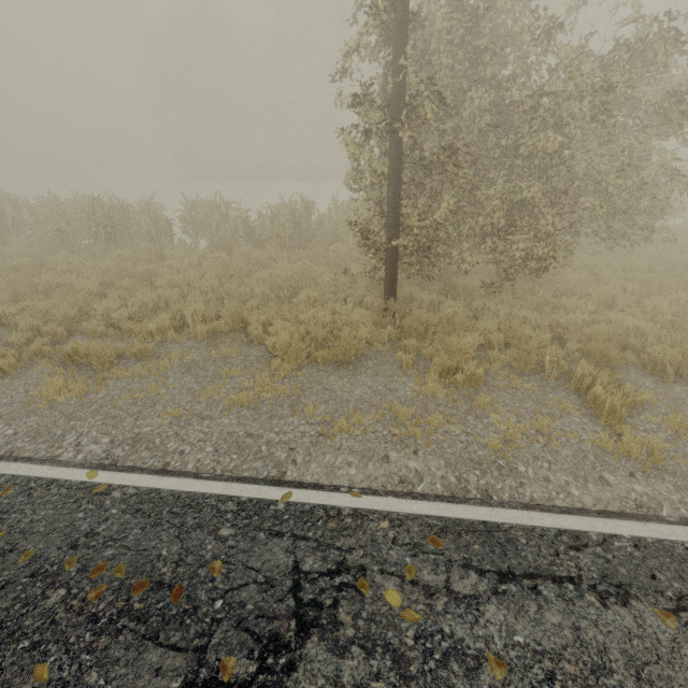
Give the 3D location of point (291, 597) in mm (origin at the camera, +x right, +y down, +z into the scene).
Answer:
(-436, 2116, 2875)

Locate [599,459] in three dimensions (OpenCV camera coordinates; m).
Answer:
(3.17, 1.43, 4.27)

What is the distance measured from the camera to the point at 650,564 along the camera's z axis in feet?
10.0

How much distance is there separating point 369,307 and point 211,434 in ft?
14.8

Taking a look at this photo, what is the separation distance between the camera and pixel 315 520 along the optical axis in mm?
3488

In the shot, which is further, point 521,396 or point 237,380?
point 237,380

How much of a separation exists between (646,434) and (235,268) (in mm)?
9452

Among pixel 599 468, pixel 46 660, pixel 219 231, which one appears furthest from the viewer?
pixel 219 231

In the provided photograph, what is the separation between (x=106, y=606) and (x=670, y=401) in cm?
733

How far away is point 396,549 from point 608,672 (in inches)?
64.4

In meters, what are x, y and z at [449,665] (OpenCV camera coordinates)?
(0.76, 2.31, 2.47)

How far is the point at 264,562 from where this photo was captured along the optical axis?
10.3ft

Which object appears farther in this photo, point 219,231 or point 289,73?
point 289,73

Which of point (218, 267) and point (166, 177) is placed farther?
point (166, 177)

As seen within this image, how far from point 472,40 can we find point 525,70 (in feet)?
5.01

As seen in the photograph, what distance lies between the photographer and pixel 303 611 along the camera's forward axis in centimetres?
279

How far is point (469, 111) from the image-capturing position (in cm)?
692

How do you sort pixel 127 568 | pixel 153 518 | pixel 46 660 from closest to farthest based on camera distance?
pixel 46 660, pixel 127 568, pixel 153 518

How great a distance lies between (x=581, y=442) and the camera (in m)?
4.51

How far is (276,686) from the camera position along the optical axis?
2.39 metres

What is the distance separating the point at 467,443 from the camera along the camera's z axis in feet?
14.9

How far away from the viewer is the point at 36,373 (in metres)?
6.19
